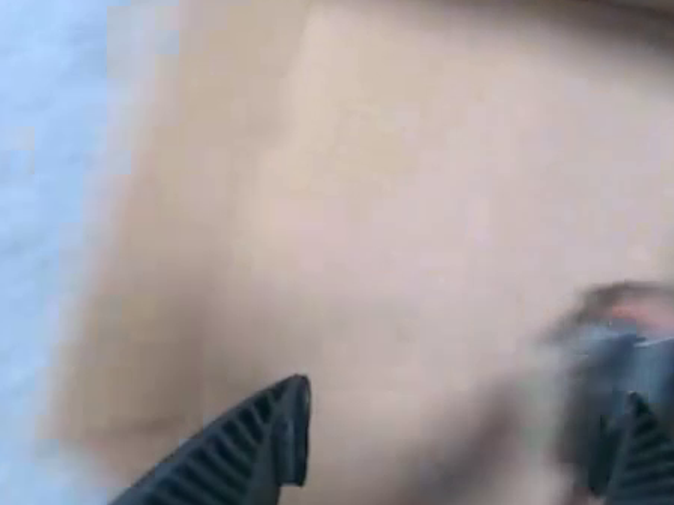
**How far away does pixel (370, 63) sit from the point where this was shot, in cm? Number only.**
19.1

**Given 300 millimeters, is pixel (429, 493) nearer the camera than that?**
yes

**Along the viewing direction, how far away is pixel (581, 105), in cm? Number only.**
16.5

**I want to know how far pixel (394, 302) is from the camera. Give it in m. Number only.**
0.185

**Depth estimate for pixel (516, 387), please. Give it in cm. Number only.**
16.9

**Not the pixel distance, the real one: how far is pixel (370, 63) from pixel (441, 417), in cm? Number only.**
9.9

